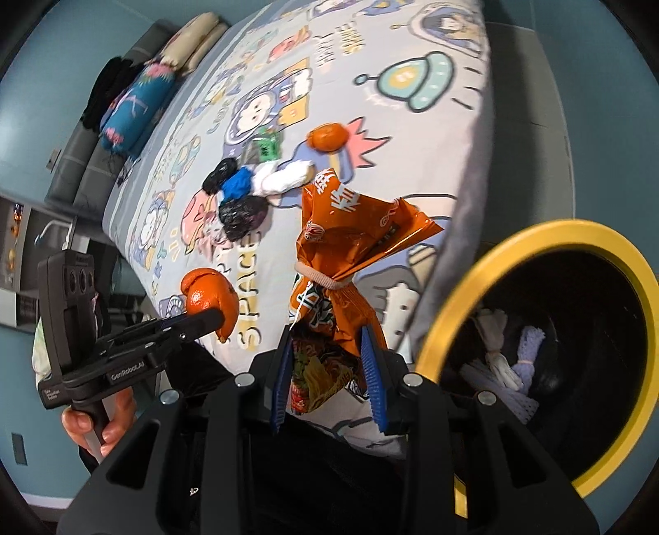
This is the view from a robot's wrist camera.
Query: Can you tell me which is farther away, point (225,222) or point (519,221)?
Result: point (519,221)
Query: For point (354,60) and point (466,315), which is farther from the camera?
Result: point (354,60)
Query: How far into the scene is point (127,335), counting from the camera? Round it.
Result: 17 centimeters
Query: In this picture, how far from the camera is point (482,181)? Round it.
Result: 28 centimeters
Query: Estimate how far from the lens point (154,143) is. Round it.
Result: 99 centimeters
